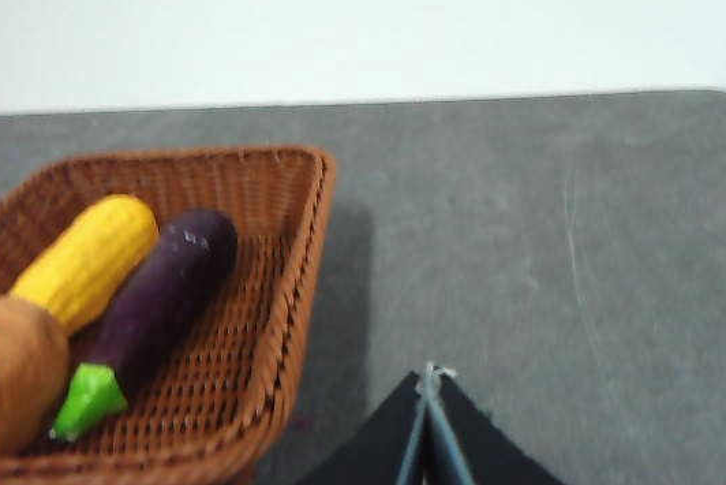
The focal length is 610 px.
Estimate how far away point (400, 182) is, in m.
0.528
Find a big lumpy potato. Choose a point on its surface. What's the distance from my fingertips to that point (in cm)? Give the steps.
Where the fingertips would meet: at (433, 384), depth ≈ 13.4 cm
Big lumpy potato: at (11, 365), depth ≈ 23.8 cm
Ahead = object depth − fingertip depth = 23.8 − 13.4 = 10.4 cm
Right of the fingertips ≈ -16.3 cm
Down from the fingertips ≈ 1.3 cm
Total distance = √(ahead² + right² + down²) = √(10.4² + (-16.3)² + 1.3²) = 19.4 cm
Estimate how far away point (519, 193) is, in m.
0.507
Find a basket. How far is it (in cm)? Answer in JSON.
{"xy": [310, 213], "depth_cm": 33.9}
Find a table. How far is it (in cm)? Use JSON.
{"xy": [601, 254], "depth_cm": 42.3}
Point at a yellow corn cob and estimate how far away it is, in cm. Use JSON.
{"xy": [89, 261], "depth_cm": 32.9}
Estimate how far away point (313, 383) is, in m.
0.318
